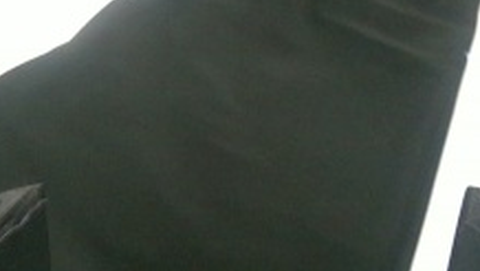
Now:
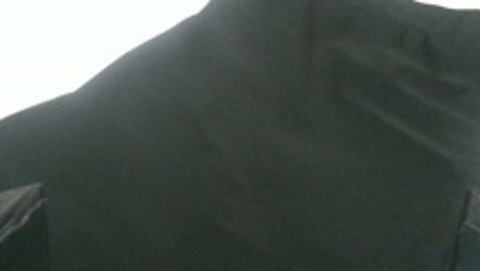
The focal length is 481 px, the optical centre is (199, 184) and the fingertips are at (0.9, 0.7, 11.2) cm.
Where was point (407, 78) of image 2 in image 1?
out of view
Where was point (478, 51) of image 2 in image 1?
out of view
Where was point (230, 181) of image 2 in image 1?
[220, 105]
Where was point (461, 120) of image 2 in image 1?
[437, 24]
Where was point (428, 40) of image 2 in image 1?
out of view
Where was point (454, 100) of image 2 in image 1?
[429, 6]
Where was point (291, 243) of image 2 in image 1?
[282, 153]
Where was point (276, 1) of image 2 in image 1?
out of view
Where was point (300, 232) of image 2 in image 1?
[289, 142]
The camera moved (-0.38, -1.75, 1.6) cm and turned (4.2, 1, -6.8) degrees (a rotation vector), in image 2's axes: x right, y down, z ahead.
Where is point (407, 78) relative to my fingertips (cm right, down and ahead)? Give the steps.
Same point in image 1: out of view, so can't triangulate
Depth ≈ 25.3 cm
Right of the camera = (x - centre x) * depth / focal length = (407 - 199) * 25.3 / 481 = 10.9 cm
Down from the camera = (y - centre y) * depth / focal length = (78 - 184) * 25.3 / 481 = -5.6 cm
Offset = (right, down, depth) - fingertips = (10.9, -5.6, 25.3) - (0.9, 0.7, 11.2) = (10.0, -6.3, 14.1) cm
Would closing now pinch that exact spot? no
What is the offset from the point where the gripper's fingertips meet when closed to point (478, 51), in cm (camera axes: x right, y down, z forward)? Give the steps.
Same point in image 1: out of view, so can't triangulate
Depth ≈ 24.8 cm
Right of the camera ≈ 14.6 cm
Down from the camera ≈ -6.9 cm
Offset = (right, down, depth) - fingertips = (14.6, -6.9, 24.8) - (0.9, 0.7, 11.2) = (13.7, -7.6, 13.6) cm
Would closing now pinch that exact spot? no
